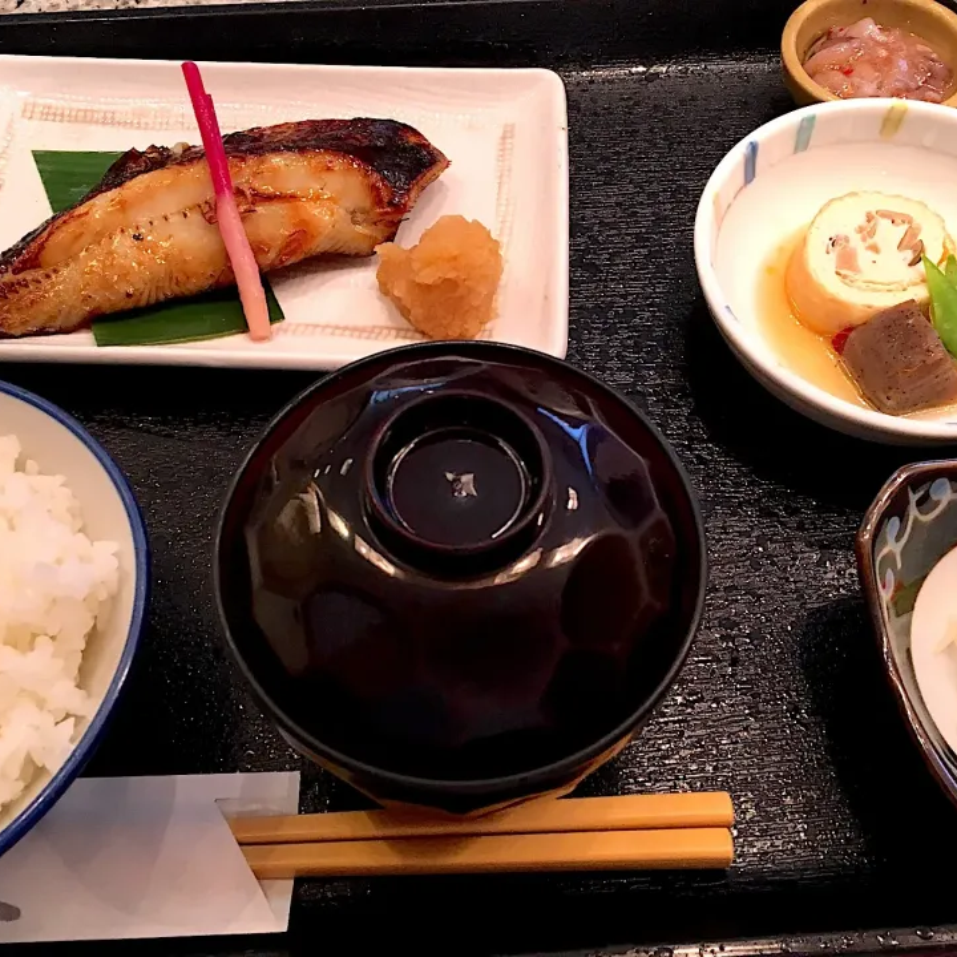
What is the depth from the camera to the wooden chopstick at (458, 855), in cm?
21.9
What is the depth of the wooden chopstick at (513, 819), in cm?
22.2
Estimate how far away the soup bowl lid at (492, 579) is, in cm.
17.9
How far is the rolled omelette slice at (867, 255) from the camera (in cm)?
31.0
